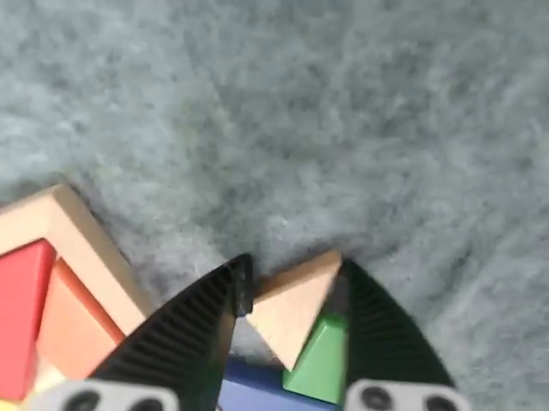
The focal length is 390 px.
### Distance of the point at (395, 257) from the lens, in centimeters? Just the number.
11.5

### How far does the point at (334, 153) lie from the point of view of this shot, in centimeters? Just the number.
10.0

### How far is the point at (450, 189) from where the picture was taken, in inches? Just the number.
4.1

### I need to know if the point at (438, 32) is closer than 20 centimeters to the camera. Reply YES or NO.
YES

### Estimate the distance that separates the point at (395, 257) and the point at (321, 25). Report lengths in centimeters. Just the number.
6.8

